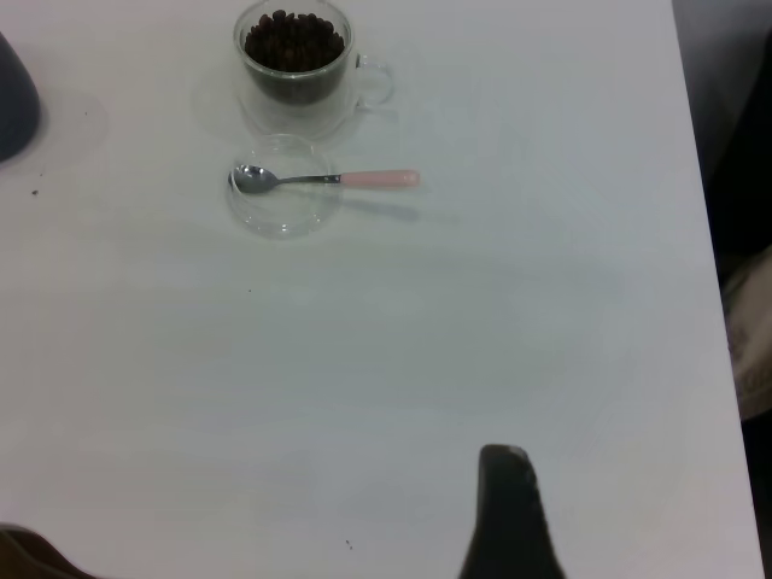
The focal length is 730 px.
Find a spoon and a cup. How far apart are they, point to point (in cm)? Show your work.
Spoon: pixel (253, 180), depth ≈ 56.3 cm
Cup: pixel (309, 103), depth ≈ 56.5 cm
Offset in the image plane ≈ 7.3 cm
Depth offset = 56.5 − 56.3 = 0.2 cm
Straight-line distance = √(offset in the image plane² + depth offset²) = √(7.3² + 0.2²) = 7.3 cm
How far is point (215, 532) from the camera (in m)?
0.442
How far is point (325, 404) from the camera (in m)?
0.483
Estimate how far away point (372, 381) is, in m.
0.493
